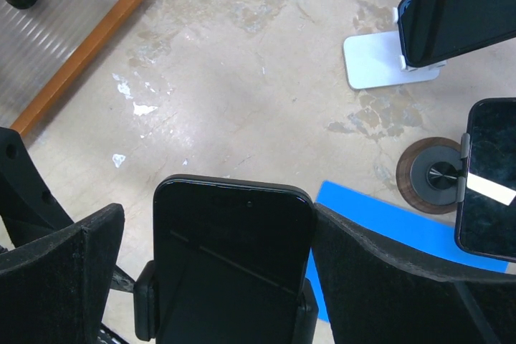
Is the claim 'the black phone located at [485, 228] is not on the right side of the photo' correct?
no
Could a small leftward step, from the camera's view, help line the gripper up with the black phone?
no
